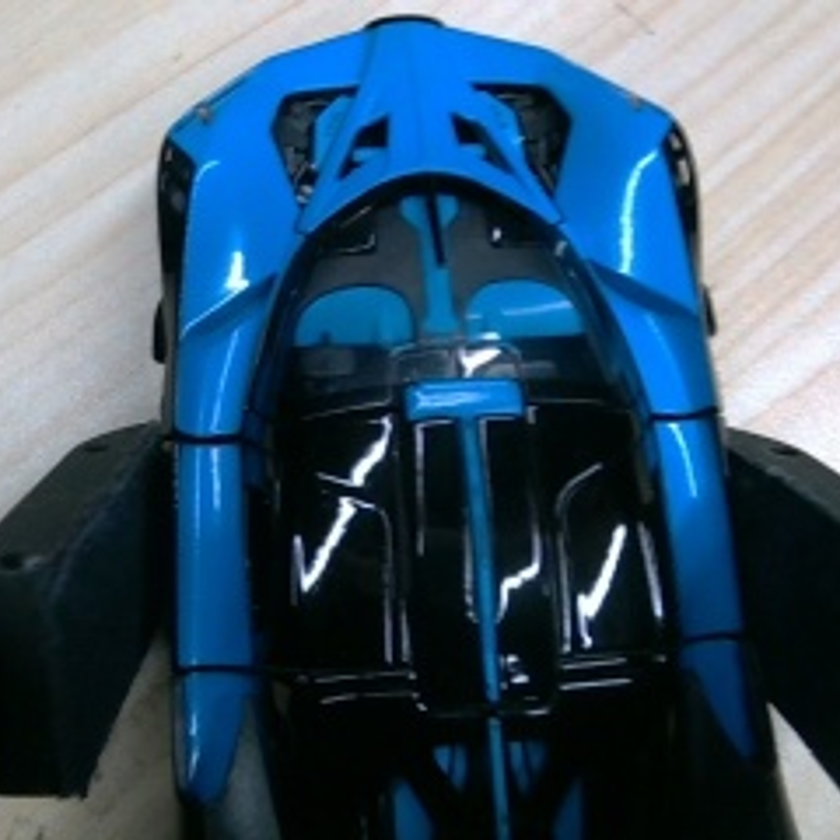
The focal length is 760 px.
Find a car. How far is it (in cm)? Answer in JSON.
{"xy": [467, 673], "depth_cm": 7.0}
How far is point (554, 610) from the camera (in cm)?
7.2
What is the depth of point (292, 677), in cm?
7.2
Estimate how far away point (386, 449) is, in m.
0.075
